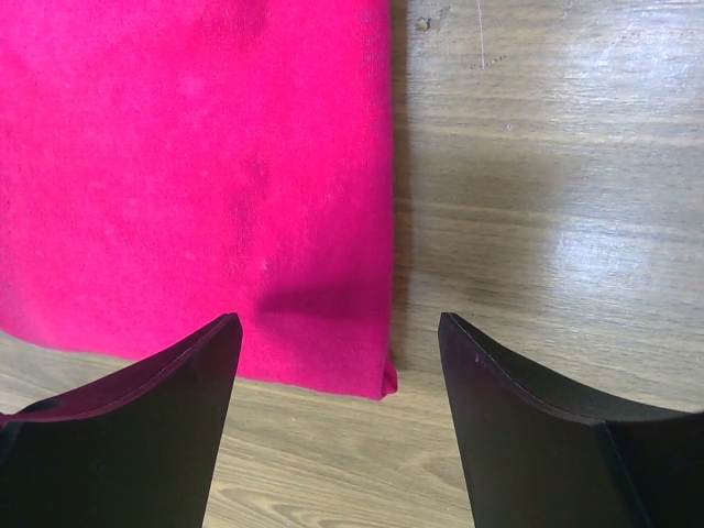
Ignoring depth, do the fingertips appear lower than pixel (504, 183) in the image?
yes
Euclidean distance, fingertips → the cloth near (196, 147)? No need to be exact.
~8 centimeters
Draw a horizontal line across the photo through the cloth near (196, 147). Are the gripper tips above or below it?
below
